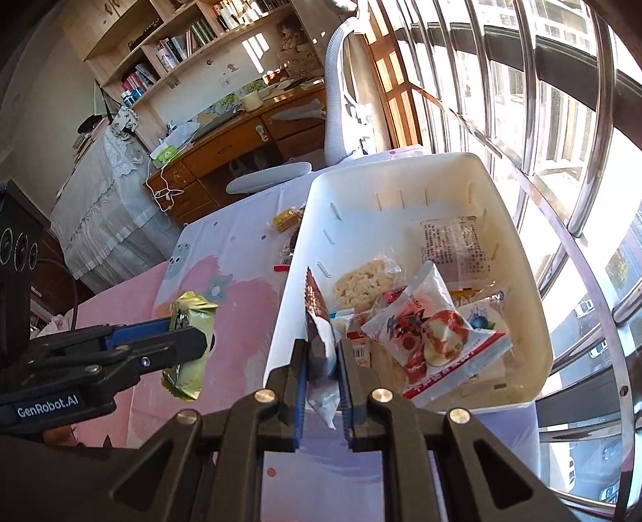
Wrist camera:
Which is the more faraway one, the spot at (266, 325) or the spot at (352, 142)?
The spot at (352, 142).
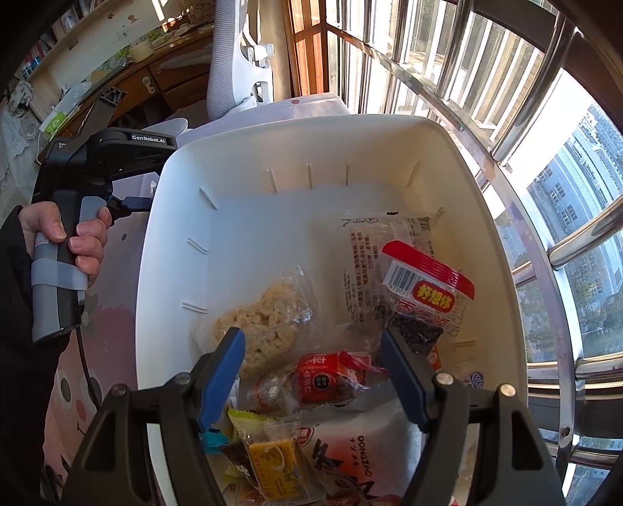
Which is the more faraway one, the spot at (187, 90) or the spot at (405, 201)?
The spot at (187, 90).
